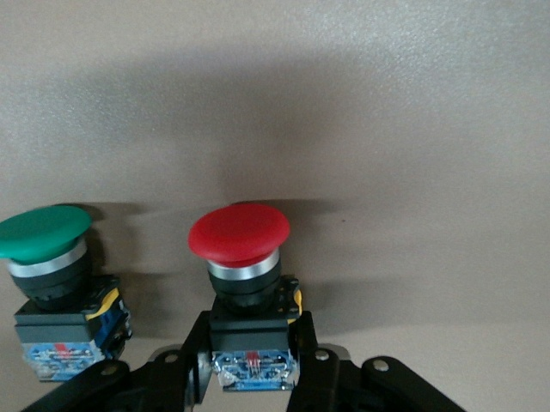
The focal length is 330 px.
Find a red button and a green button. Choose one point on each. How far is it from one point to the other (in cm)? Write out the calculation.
Red button: at (237, 235), depth ≈ 12.4 cm
Green button: at (35, 236), depth ≈ 13.2 cm
Gap across the image ≈ 8.2 cm
Depth gap = 13.2 - 12.4 = 0.8 cm
Straight-line distance = sqrt(gap across the image^2 + depth gap^2) = sqrt(8.2^2 + 0.8^2) = 8.2 cm
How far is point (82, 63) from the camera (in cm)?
13.0
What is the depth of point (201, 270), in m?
0.16
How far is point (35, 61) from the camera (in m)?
0.13
